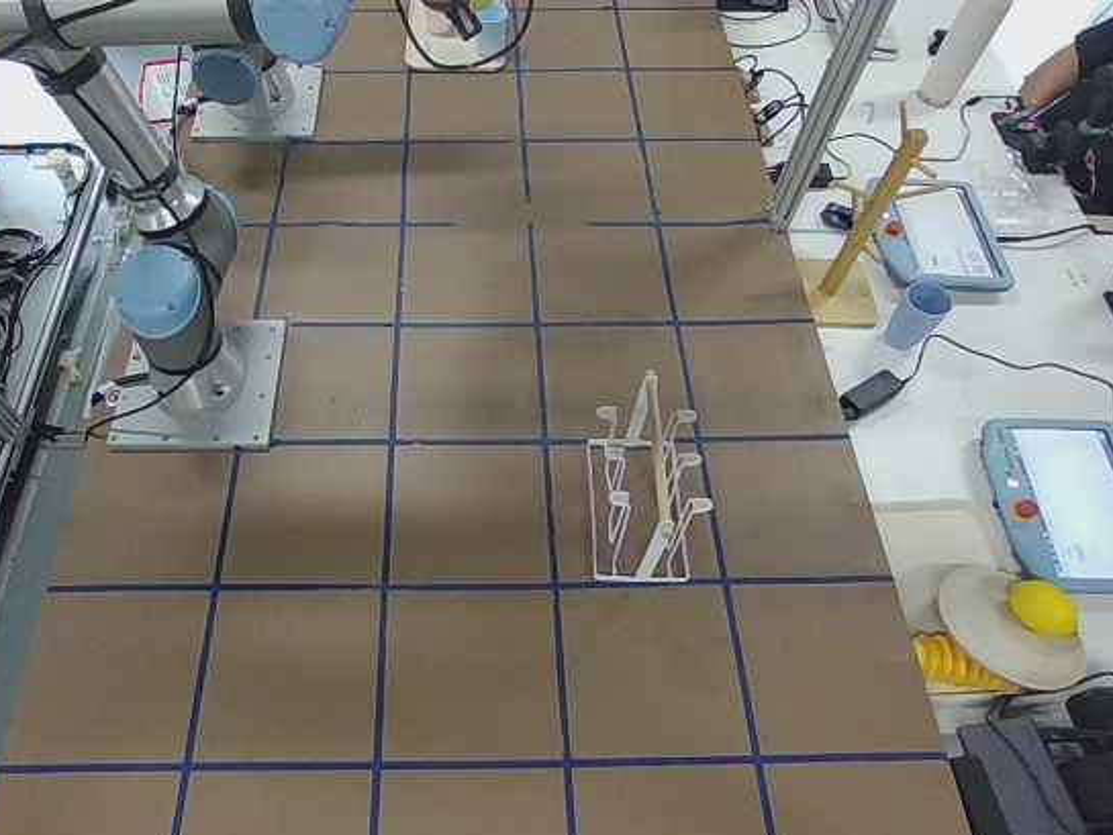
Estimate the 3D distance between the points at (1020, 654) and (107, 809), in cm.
122.1
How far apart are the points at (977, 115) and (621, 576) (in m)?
1.470
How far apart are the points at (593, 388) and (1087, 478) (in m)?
0.792
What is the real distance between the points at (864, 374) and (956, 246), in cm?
38.3
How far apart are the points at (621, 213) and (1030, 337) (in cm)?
77.3
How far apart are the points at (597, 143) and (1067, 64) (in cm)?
131.9
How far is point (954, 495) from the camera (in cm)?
120.8
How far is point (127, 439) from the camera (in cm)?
117.4
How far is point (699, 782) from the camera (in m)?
0.931
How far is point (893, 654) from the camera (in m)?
1.006
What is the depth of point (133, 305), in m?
1.021
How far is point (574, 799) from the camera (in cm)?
92.3
